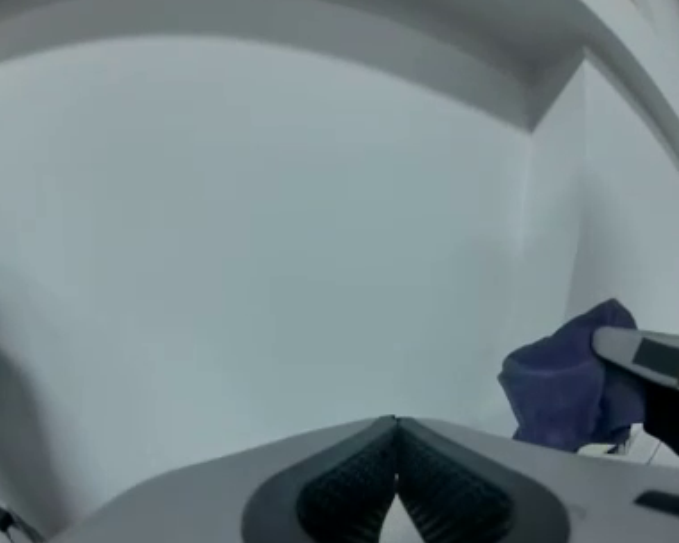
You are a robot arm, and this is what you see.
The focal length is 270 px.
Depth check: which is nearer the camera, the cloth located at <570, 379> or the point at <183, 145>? The cloth located at <570, 379>
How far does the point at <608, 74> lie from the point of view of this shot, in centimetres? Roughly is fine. 27 centimetres
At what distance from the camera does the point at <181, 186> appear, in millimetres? 315 millimetres
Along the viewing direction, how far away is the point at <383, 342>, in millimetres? 380 millimetres
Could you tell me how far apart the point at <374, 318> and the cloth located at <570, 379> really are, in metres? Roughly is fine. 0.26 metres
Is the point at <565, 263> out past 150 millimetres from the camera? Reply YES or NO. YES
